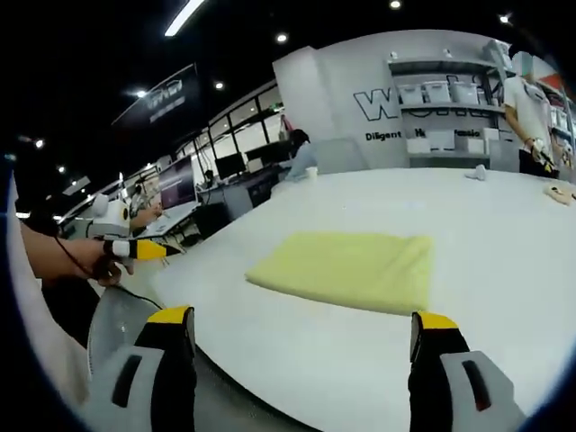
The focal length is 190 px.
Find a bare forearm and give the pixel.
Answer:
[59, 257]

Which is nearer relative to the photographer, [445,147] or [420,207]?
[420,207]

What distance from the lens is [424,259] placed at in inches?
11.79

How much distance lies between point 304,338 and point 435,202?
562mm

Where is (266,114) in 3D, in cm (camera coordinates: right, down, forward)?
(-67.8, -239.8, 357.2)

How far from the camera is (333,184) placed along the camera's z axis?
100.0 centimetres

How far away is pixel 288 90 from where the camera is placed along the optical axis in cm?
240.9

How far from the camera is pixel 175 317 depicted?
0.259 feet

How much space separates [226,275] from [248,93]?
4158 mm

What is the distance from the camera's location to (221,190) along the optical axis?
2555 millimetres

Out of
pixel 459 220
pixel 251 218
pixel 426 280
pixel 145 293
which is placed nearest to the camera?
pixel 426 280

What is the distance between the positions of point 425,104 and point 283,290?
214.7cm

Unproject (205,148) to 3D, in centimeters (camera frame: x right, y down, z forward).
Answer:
(-277.9, -231.1, 490.4)

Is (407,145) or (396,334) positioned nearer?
(396,334)

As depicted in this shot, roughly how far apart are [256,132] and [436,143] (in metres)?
3.635

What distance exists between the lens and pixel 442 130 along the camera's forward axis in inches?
69.31

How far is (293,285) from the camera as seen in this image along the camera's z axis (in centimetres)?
34.6

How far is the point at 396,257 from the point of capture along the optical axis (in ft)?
1.091
